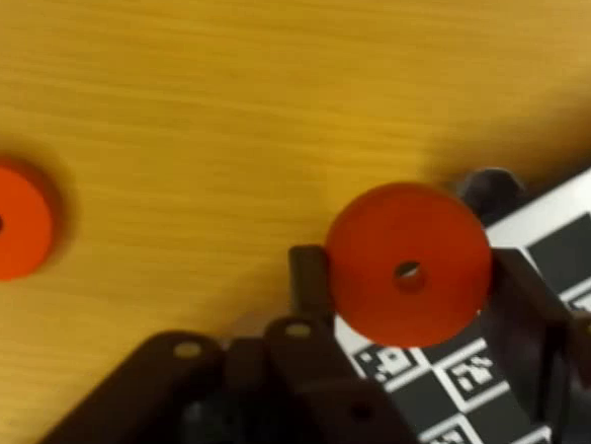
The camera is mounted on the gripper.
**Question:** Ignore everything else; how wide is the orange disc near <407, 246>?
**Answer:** 3.4 cm.

